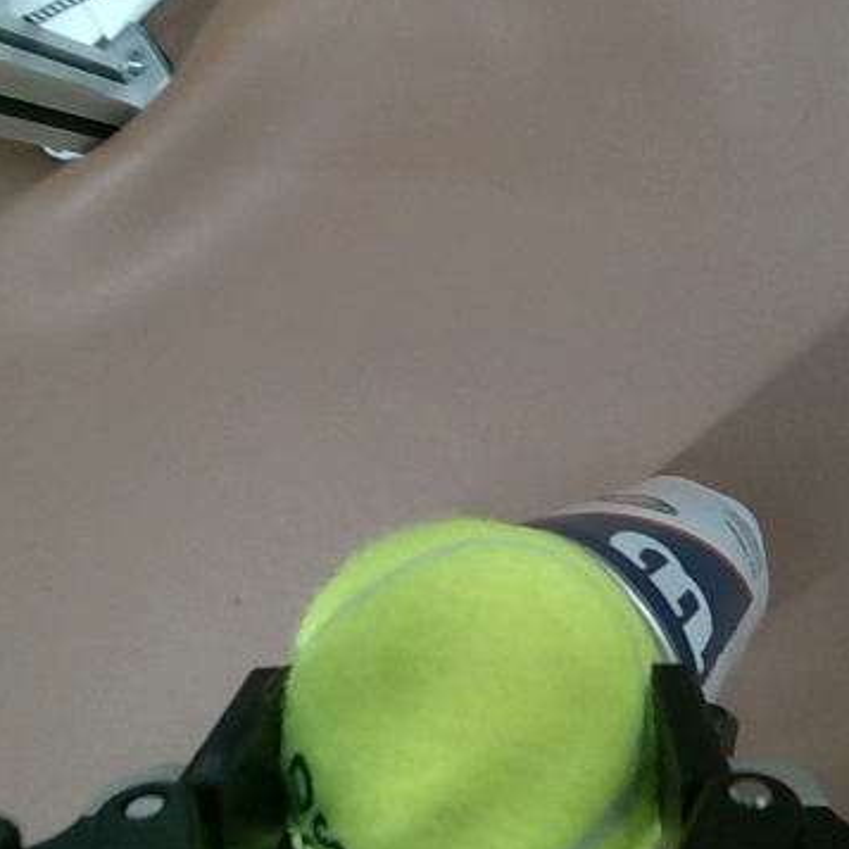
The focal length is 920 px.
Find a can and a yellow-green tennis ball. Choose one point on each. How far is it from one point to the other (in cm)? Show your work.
Can: pixel (678, 543), depth ≈ 25.0 cm
Yellow-green tennis ball: pixel (467, 752), depth ≈ 12.7 cm
Offset across the image ≈ 4.9 cm
Depth offset = 25.0 − 12.7 = 12.3 cm
Total distance = √(offset across the image² + depth offset²) = √(4.9² + 12.3²) = 13.2 cm
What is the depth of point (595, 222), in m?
0.402
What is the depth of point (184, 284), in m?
0.457
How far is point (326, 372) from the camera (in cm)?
44.0
